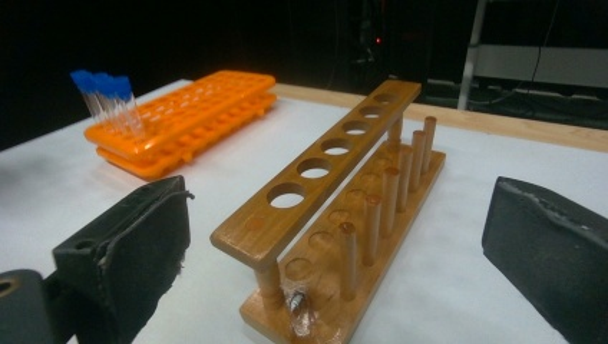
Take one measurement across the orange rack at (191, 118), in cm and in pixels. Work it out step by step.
Actual size ~ 24.3 cm
Edge pixels: (107, 160), (273, 85)
Size in pixels = sqrt((273 - 107)**2 + (160 - 85)**2) = 182 px
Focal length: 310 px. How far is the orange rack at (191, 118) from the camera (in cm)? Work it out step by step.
Distance = focal length * actual size / size in pixels = 310 * 24.3 / 182 = 41.4 cm
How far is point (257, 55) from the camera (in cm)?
166.3
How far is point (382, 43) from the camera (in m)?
1.99
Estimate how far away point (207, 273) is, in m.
0.24
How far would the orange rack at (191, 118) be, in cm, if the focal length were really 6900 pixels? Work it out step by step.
Distance = focal length * actual size / size in pixels = 6900 * 24.3 / 182 = 921.3 cm
